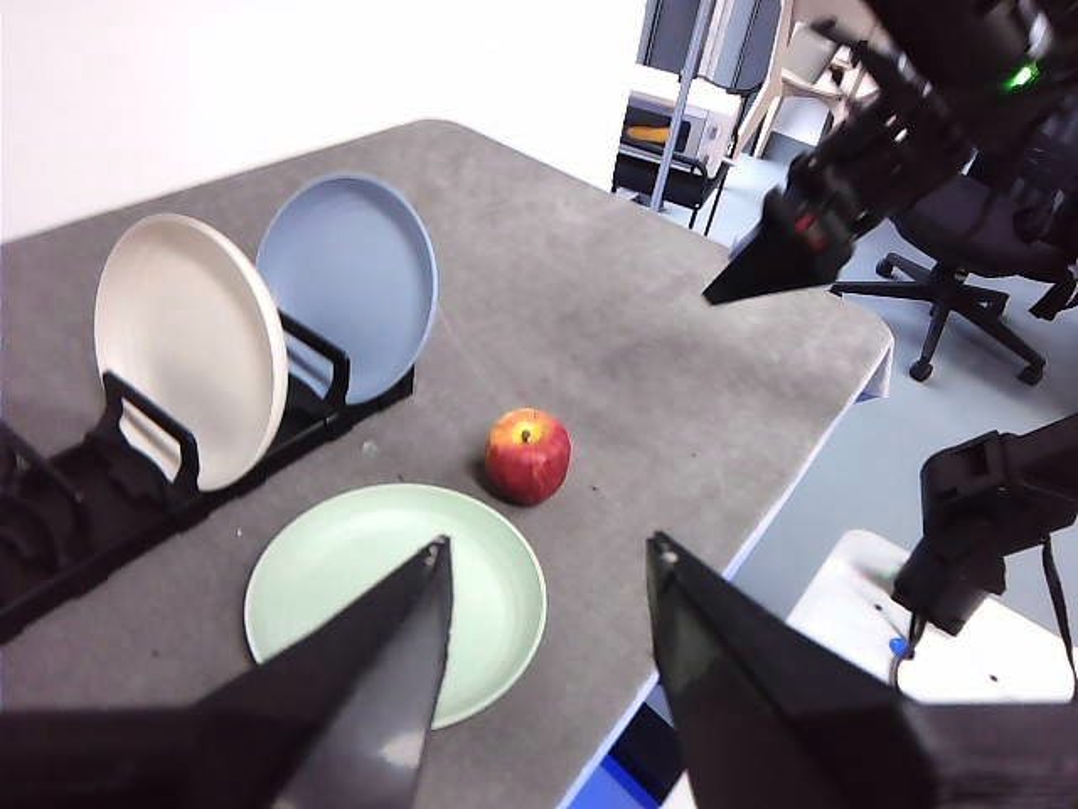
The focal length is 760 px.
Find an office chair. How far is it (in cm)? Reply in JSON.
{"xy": [977, 253], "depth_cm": 219.6}
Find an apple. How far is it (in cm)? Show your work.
Location: (528, 455)
Endpoints: (519, 505), (535, 409)
Size in the image = √((535 - 519)² + (505 - 409)²) = 97 px
Actual size ≈ 8.0 cm
Distance from the camera = focal length × actual size / size in the image = 760 × 8.0 / 97 = 62.7 cm
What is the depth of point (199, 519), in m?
0.582
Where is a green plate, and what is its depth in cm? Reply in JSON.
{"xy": [346, 551], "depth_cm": 57.1}
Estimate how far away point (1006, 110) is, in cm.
39.8
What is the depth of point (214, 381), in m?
0.581
